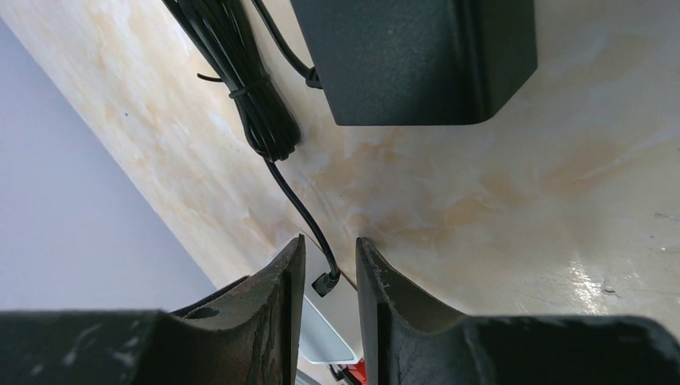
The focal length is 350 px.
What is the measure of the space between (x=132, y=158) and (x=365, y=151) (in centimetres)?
35.1

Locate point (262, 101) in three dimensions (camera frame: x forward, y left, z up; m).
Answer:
(0.120, 0.027, 0.032)

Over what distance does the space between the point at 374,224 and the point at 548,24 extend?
0.088 meters

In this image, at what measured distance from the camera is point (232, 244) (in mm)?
301

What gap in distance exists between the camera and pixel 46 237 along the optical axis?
1.512 feet

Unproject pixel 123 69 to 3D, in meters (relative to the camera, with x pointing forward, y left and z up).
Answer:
(0.224, 0.141, 0.082)

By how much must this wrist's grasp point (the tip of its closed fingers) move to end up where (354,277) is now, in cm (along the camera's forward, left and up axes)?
(2.6, -1.1, -2.1)

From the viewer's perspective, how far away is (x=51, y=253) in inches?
18.22

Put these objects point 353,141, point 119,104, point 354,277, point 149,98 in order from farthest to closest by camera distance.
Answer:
point 119,104 → point 149,98 → point 354,277 → point 353,141

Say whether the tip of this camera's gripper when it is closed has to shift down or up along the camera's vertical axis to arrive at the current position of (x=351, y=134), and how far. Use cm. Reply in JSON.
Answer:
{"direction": "up", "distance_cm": 4.0}

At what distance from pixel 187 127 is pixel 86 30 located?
104 mm

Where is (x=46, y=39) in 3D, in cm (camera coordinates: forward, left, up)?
(31.5, 27.0, 14.3)

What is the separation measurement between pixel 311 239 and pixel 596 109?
14.2 centimetres

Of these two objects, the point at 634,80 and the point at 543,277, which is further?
the point at 543,277

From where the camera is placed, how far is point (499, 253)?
0.100 metres

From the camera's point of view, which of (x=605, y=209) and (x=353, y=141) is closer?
(x=605, y=209)

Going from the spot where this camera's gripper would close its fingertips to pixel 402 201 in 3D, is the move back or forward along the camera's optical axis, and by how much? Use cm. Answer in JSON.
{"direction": "back", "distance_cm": 3.3}

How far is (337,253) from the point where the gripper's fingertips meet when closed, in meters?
0.025

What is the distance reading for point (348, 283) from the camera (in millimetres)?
180

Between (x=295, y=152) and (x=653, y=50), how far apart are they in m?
0.112

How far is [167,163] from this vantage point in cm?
28.8

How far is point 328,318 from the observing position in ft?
0.550

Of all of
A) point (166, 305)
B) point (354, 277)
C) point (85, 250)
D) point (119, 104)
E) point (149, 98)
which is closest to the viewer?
point (354, 277)

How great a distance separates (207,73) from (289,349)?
0.120 metres

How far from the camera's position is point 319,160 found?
0.134 meters

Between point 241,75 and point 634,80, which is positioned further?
point 241,75

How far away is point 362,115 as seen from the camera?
2.64 inches
